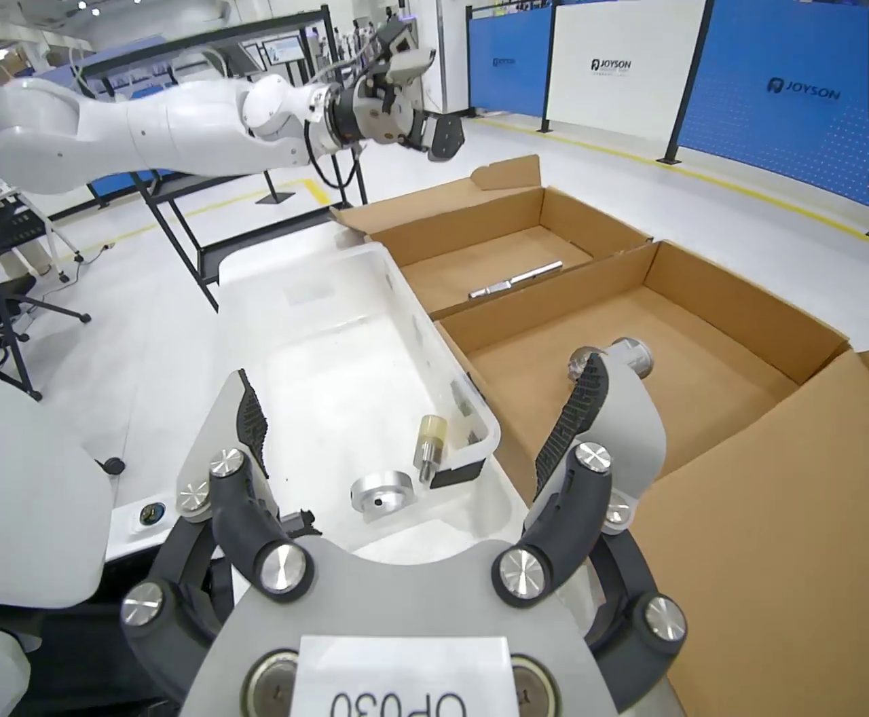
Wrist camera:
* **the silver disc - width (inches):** 1.3
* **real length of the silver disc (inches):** 2.0
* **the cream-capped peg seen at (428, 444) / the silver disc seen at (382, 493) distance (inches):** 2.2
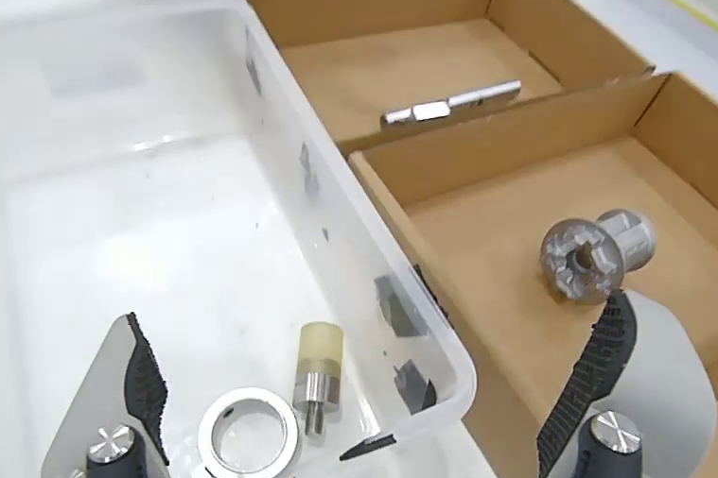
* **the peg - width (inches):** 0.9
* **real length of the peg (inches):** 2.5
